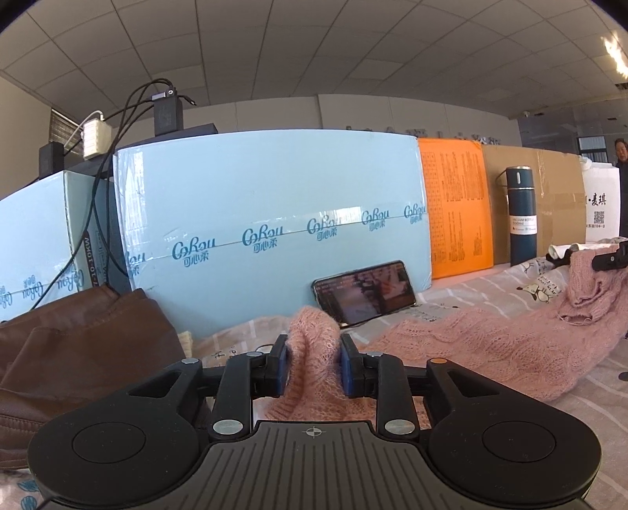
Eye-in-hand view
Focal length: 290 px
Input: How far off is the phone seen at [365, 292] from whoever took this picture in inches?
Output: The picture puts the phone seen at [365, 292] at a depth of 16.1 inches.
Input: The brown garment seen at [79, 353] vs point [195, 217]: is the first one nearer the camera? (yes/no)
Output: yes
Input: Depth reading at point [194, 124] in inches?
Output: Point [194, 124] has a depth from the camera of 136.2 inches.
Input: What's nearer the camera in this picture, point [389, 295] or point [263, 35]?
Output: From the camera's viewpoint, the closer of point [389, 295] and point [263, 35] is point [389, 295].
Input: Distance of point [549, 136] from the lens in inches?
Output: Looking through the camera, point [549, 136] is about 162.1 inches away.
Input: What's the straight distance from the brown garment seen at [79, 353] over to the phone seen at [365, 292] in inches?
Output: The phone seen at [365, 292] lies at a distance from the brown garment seen at [79, 353] of about 14.2 inches.
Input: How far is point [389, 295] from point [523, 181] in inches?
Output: The distance separating point [389, 295] and point [523, 181] is roughly 15.4 inches.
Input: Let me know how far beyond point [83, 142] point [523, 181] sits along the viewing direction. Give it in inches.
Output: The additional distance from the camera to point [523, 181], beyond point [83, 142], is 6.3 inches.
